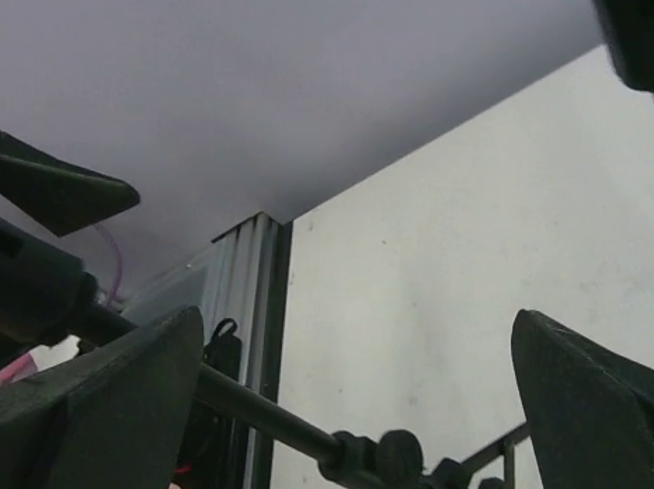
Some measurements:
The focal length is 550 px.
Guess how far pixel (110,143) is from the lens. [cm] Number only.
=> 65.1
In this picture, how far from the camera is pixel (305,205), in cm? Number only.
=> 71.1
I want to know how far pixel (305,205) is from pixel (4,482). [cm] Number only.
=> 64.5
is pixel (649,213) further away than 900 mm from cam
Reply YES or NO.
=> NO.
